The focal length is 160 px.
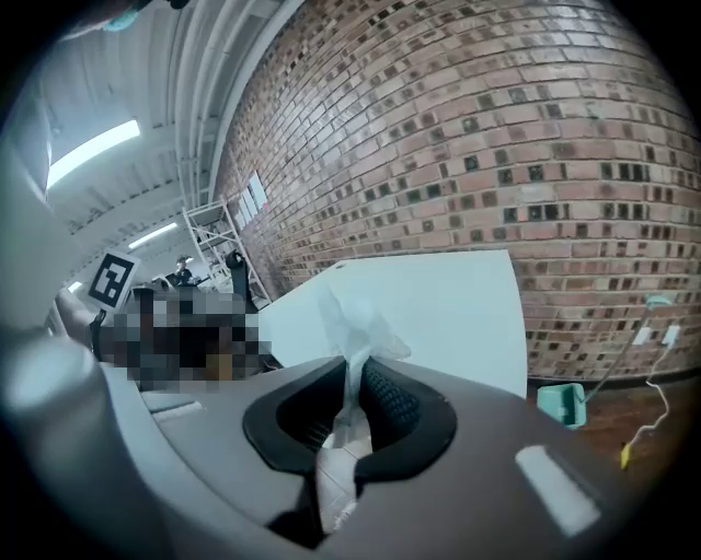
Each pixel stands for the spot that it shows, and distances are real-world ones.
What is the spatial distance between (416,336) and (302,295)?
0.478 m

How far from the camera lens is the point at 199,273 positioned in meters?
2.455

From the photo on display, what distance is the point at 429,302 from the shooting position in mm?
350

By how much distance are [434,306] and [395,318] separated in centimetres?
8.8

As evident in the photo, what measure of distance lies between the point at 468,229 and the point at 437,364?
48.1 centimetres

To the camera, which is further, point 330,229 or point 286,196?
point 286,196

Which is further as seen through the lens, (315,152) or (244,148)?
(244,148)

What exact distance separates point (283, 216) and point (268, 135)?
1.948 feet

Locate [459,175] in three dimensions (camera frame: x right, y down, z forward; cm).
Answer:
(34.1, -32.1, 42.4)

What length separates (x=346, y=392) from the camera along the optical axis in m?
0.097

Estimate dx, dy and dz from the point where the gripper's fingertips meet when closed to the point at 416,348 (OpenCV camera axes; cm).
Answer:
(11.4, 6.9, 14.7)

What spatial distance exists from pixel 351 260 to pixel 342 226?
18.7 cm

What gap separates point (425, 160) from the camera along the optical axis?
46.3 centimetres

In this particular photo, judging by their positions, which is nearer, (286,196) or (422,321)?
(422,321)

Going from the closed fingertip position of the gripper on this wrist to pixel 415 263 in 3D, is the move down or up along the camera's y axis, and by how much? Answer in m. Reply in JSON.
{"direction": "up", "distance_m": 0.099}

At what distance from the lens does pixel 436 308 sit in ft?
1.059

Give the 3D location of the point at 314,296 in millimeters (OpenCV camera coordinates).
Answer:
(-138, 77, 585)

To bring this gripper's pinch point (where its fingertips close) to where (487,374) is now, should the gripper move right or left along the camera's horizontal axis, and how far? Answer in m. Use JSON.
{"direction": "right", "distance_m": 0.187}

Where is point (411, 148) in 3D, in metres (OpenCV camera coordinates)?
(0.202, -0.443, 0.468)

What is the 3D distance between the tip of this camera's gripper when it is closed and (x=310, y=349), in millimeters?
262

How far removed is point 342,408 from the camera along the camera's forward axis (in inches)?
3.77

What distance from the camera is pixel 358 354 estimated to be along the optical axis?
0.338ft

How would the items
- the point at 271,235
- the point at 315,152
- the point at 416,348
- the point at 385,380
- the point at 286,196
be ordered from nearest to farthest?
the point at 385,380
the point at 416,348
the point at 315,152
the point at 286,196
the point at 271,235

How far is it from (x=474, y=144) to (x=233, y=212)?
2.598m

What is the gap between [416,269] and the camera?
20.75 inches

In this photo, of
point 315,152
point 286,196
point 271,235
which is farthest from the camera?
point 271,235

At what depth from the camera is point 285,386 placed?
2.47 inches
